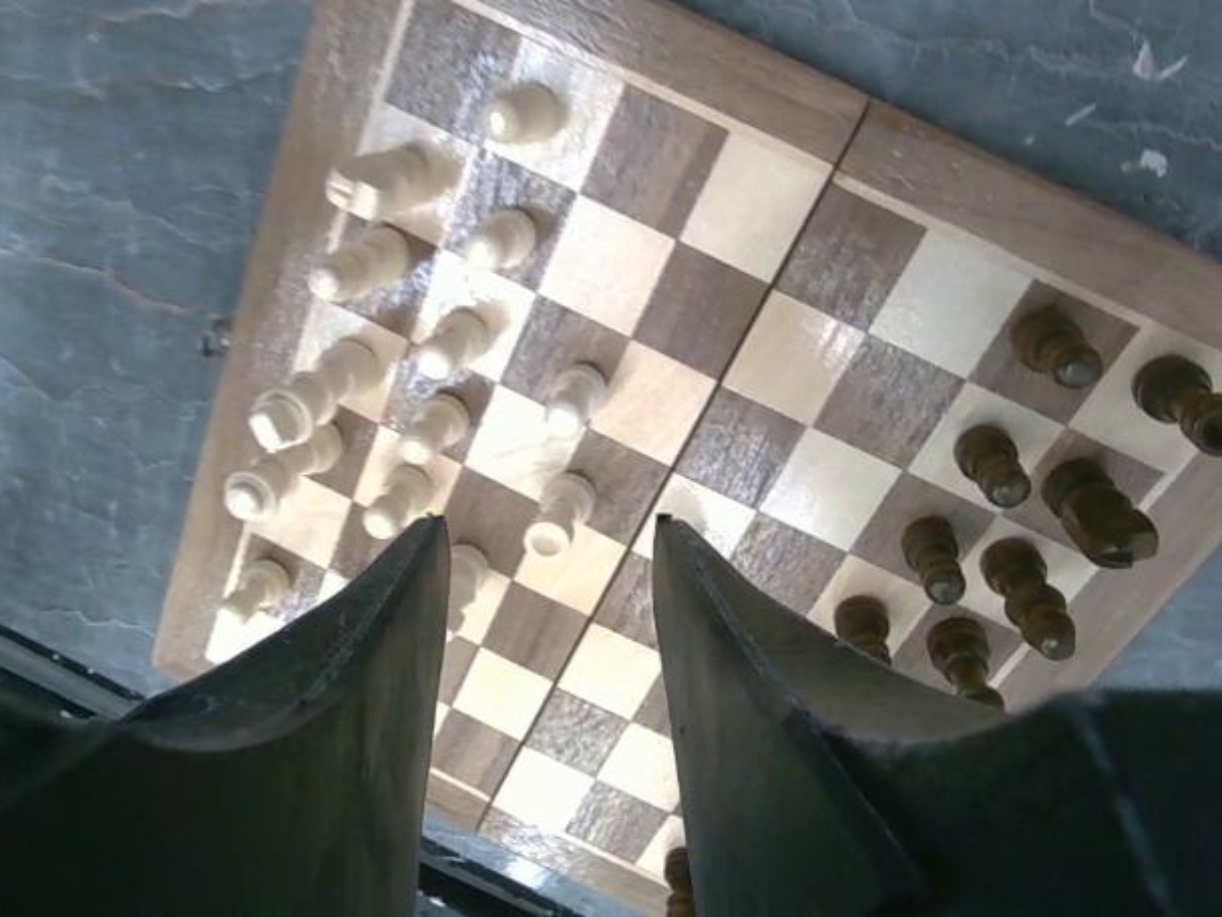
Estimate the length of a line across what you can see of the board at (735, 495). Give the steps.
Physical size ≈ 28.3 cm
Edge pixels: (252, 267), (1099, 667)
Apparent size = √((1099 - 252)² + (667 - 267)²) = 937 px
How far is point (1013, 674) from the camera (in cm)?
26.5
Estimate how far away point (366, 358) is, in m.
0.264
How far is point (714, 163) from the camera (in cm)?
22.6
